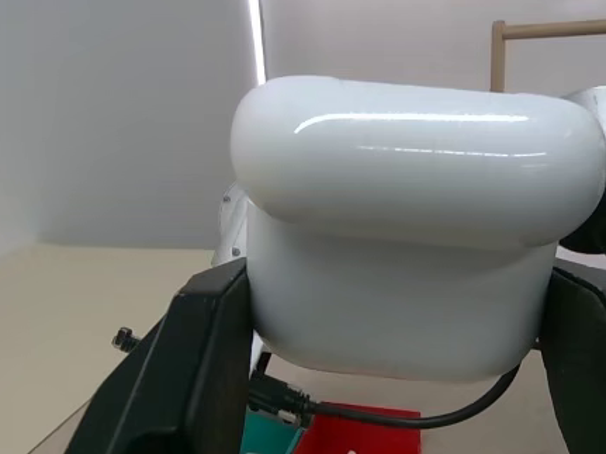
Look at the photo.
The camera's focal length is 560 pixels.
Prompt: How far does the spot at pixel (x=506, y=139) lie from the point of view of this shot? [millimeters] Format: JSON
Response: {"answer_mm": 71}

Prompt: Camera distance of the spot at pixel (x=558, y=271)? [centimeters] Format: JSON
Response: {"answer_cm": 8.9}

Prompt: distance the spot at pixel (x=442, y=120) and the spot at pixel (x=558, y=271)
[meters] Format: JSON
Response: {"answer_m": 0.036}

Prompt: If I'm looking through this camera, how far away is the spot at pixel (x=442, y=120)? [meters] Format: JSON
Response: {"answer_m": 0.073}

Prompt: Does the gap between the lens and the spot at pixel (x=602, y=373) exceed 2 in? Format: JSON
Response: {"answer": true}

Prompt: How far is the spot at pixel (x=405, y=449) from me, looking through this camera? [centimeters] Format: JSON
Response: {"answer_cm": 35.1}

